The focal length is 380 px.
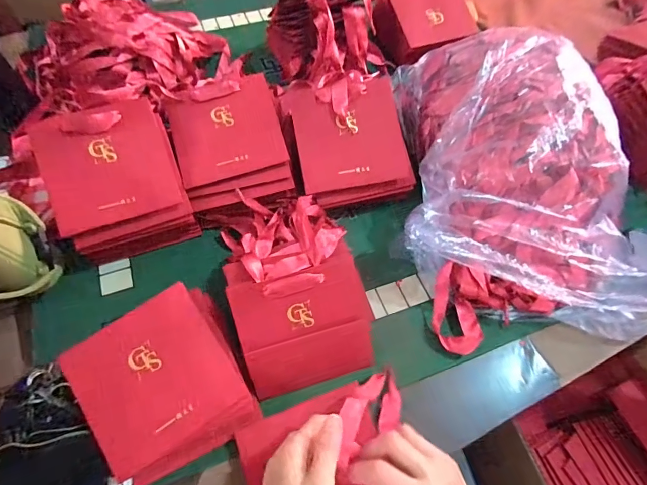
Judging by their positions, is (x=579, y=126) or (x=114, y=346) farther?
(x=579, y=126)

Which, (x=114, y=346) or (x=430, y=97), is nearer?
(x=114, y=346)

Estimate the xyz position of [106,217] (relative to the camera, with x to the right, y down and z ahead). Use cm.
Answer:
(-25.8, -3.0, 44.5)

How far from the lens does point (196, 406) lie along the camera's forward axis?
0.38 m

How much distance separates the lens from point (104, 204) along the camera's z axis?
1.462ft

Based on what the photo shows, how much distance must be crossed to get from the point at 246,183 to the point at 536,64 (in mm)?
411

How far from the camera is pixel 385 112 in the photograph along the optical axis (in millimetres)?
510

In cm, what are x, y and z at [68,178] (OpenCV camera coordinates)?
(-29.4, -7.4, 43.3)

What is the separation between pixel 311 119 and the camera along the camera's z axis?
0.50 m

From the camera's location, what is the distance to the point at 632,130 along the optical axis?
0.54 metres

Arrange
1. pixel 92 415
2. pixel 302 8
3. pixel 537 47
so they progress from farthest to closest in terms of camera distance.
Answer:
pixel 302 8
pixel 537 47
pixel 92 415

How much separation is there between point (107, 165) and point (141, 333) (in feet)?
0.68

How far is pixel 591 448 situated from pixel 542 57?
1.954 feet

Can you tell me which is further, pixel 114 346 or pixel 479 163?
pixel 479 163

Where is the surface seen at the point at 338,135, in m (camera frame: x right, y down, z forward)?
(0.020, -0.143, 0.500)

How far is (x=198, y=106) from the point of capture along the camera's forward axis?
0.50m

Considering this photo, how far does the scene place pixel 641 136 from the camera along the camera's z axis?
1.760 feet

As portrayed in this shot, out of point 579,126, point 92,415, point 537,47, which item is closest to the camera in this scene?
point 92,415

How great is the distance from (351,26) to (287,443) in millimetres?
600

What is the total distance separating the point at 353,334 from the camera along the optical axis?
42.5 cm

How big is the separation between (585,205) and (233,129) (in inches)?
17.17

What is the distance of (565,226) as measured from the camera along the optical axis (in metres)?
0.43

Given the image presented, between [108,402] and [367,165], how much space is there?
39.6cm
